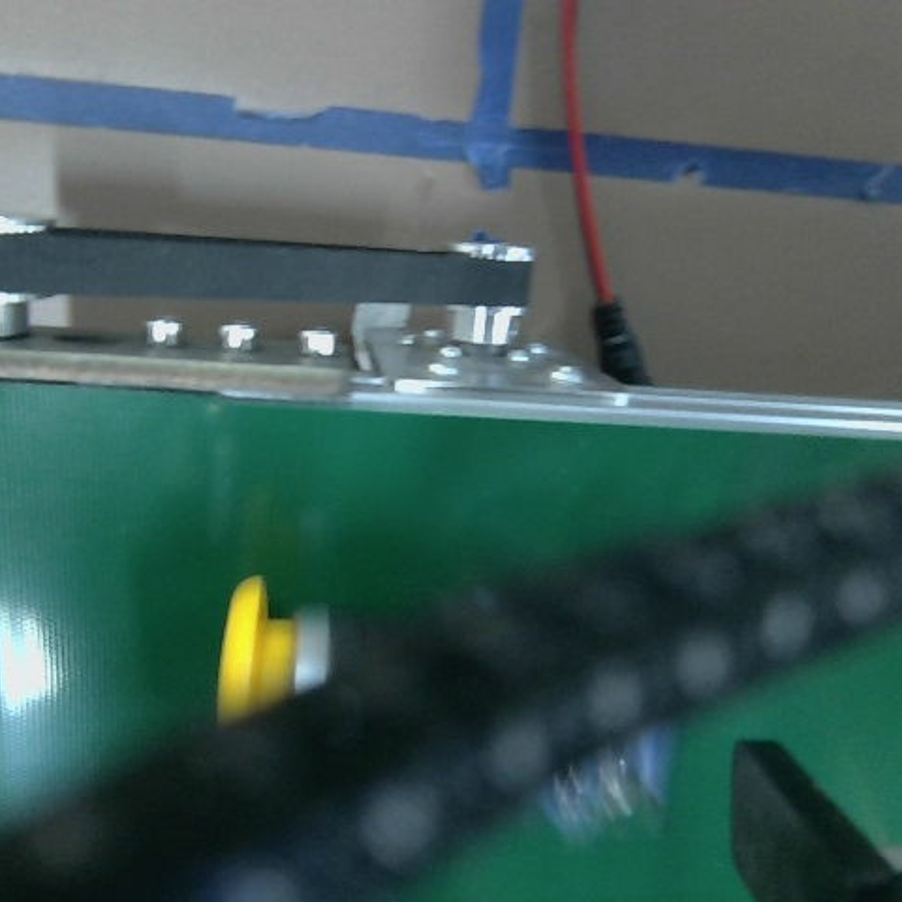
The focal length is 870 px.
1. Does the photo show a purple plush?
No.
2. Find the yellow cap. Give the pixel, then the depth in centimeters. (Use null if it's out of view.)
256,649, 16.0 centimetres
